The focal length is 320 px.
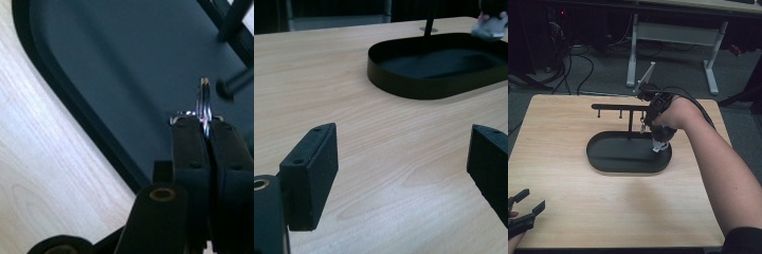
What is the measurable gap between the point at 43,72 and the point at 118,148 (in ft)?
0.31

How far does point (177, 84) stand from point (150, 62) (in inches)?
1.20

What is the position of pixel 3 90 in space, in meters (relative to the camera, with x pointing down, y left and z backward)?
(-0.033, 0.109, -0.308)

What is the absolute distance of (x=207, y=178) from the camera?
0.08 m

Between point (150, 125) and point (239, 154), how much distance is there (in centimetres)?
20.5

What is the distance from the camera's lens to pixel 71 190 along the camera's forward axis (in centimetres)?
30.2

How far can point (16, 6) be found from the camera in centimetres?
30.2

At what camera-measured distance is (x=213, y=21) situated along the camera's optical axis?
0.894 ft

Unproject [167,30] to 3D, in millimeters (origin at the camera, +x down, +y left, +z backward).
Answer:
(-85, -37, -280)

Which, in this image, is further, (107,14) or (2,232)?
(2,232)

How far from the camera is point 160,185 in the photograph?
7.6 cm

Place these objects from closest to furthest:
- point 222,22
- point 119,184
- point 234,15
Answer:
point 234,15, point 222,22, point 119,184

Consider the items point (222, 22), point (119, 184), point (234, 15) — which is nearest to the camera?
point (234, 15)

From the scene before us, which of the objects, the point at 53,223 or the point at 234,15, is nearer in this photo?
the point at 234,15

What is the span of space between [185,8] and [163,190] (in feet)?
0.78

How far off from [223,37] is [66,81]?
14.3cm

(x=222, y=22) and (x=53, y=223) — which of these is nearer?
(x=222, y=22)

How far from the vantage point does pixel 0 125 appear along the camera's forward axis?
310mm

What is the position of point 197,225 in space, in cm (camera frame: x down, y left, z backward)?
(2.5, -1.8, -7.8)

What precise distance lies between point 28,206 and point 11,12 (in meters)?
0.18

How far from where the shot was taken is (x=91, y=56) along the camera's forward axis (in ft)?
0.96

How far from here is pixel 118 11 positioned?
0.940 ft

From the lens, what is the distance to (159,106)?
0.934 ft
